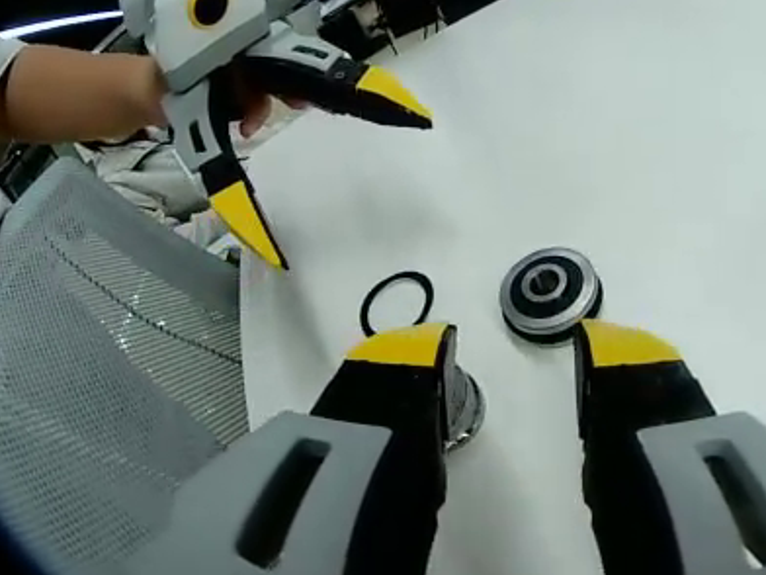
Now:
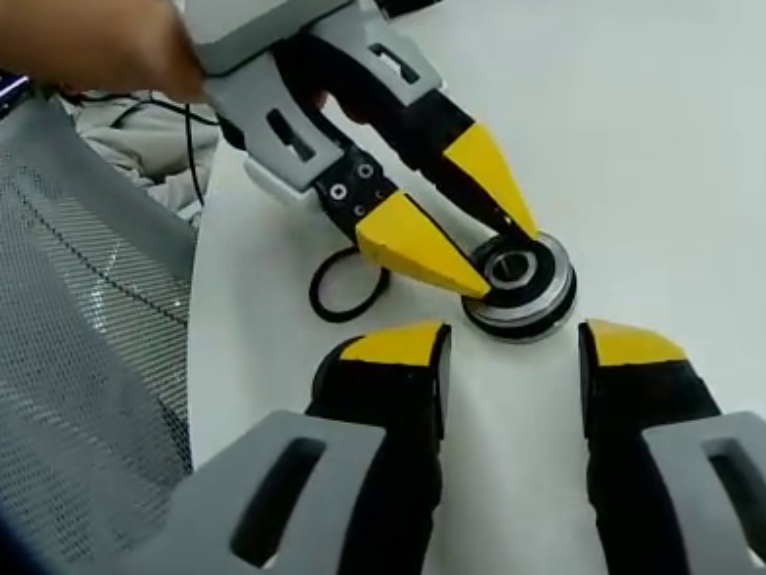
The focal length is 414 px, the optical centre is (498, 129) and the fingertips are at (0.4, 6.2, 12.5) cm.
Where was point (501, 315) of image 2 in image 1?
[535, 324]
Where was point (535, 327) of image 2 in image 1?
[566, 334]
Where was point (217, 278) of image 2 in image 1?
[268, 308]
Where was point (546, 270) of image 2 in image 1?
[575, 283]
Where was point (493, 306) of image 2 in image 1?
[529, 316]
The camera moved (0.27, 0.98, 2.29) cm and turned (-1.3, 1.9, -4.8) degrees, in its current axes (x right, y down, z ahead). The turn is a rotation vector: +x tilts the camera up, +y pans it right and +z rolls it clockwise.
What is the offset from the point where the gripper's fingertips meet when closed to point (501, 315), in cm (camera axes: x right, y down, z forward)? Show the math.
Same point in image 1: (535, 324)
Lens distortion: too large to triangulate
Estimated depth ≈ 13.2 cm
Right of the camera ≈ 0.1 cm
Down from the camera ≈ 6.4 cm
From the fingertips = (right, down, depth) − fingertips = (0.1, 6.4, 13.2) − (0.4, 6.2, 12.5) = (-0.3, 0.2, 0.7) cm
Would the fingertips close on that exact spot? maybe
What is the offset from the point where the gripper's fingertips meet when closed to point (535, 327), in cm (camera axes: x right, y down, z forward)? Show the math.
Same point in image 1: (566, 334)
Lens distortion: too large to triangulate
Estimated depth ≈ 13.3 cm
Right of the camera ≈ 1.3 cm
Down from the camera ≈ 6.9 cm
From the fingertips = (right, down, depth) − fingertips = (1.3, 6.9, 13.3) − (0.4, 6.2, 12.5) = (0.9, 0.7, 0.8) cm
Would the fingertips close on that exact spot? maybe
